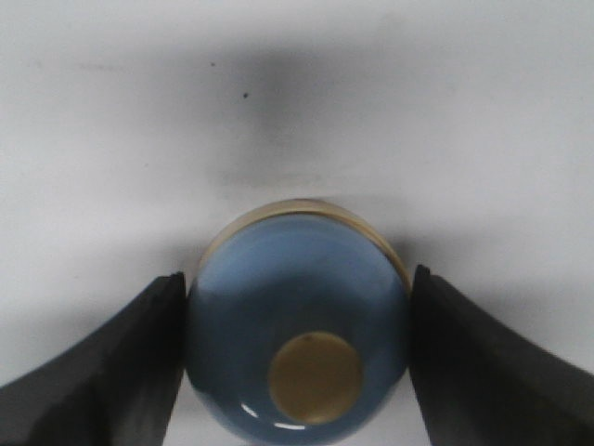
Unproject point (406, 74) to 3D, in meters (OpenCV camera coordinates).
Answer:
(0.032, -0.037, 0.133)

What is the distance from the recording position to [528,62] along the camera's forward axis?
0.136 metres

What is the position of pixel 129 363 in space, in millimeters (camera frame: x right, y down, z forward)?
(-30, 29, 83)

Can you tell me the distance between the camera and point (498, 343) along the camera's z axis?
0.269 ft

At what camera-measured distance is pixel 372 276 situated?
4.00 inches

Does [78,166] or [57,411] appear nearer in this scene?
[57,411]

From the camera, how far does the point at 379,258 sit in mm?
106

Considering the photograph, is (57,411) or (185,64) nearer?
(57,411)

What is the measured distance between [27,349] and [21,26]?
0.292 ft

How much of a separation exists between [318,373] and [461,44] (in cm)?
10.1

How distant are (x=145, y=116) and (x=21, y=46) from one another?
0.036 meters

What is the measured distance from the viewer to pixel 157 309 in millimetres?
97

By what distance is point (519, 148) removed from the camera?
13.9 cm

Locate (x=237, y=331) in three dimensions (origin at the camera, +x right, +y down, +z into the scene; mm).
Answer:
(-13, 27, 96)

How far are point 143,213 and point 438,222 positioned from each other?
3.45 inches

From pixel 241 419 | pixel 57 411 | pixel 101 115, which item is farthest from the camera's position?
pixel 101 115

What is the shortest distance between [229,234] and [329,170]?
3.8 centimetres

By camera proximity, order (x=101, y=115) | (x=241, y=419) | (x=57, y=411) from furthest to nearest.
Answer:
(x=101, y=115), (x=241, y=419), (x=57, y=411)

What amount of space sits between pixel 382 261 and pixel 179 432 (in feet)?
0.279

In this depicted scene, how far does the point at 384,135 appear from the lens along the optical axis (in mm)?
135

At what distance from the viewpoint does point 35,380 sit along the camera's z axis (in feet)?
0.231

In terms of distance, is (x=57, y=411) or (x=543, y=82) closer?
(x=57, y=411)

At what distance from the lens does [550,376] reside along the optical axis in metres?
0.072
